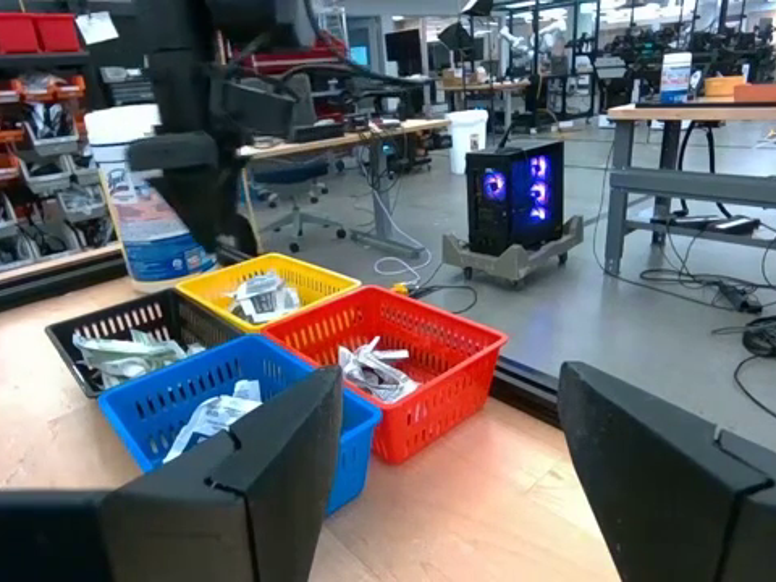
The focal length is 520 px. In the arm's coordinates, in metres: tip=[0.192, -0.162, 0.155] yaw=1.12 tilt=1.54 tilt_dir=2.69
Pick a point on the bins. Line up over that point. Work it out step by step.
Bins: at (445, 404)
Spot straight below the gripper: below the picture
Offset right in the picture ~ 0.010 m
Offset up in the picture ~ 0.190 m
Picture right, in the arm's axes = (cos(yaw), sin(yaw)) = (cos(1.12), sin(1.12)) = (0.436, 0.900)
Picture up, in the arm's axes = (-sin(yaw), cos(yaw)) = (-0.900, 0.436)
Move = offset right * picture right + offset up * picture up = 0.010 * (0.436, 0.900) + 0.190 * (-0.900, 0.436) = (-0.167, 0.092) m
New position = tip + move = (0.192, -0.162) + (-0.167, 0.092) = (0.025, -0.070) m
Length of the move = sqrt((-0.167)**2 + 0.092**2) = 0.191 m
Lined up to begin with (within 0.02 m)? 0.191 >= 0.02, so no
